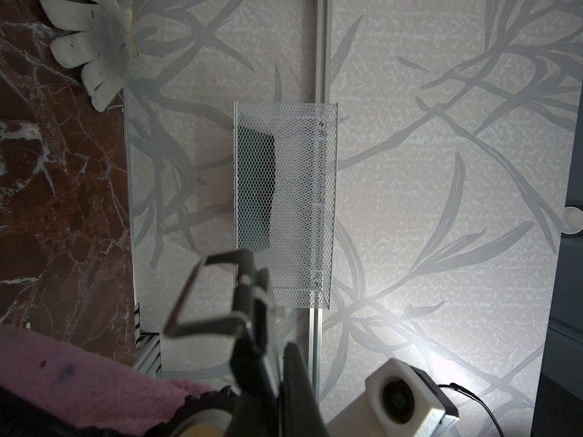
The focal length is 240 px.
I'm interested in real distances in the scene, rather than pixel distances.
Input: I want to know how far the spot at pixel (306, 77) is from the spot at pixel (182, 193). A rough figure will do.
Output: About 36 cm.
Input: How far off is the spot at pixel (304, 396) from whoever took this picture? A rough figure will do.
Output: About 7 cm.
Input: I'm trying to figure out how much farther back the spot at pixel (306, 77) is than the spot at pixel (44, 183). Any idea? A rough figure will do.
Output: About 25 cm.
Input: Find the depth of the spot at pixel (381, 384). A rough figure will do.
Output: About 16 cm.
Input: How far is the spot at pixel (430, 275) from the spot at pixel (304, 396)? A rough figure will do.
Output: About 62 cm.
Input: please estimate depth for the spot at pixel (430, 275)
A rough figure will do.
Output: About 59 cm.
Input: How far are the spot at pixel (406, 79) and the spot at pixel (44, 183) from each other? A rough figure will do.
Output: About 64 cm.
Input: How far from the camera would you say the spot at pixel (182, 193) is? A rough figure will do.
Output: About 53 cm.
